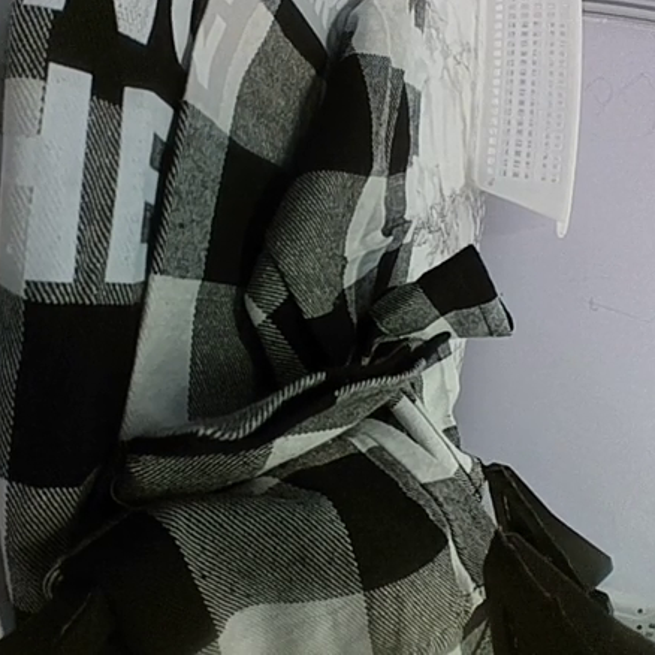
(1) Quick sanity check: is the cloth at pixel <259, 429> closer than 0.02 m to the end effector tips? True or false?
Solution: False.
